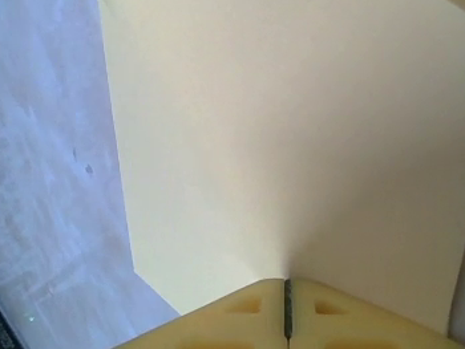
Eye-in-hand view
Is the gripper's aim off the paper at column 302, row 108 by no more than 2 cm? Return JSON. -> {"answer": false}
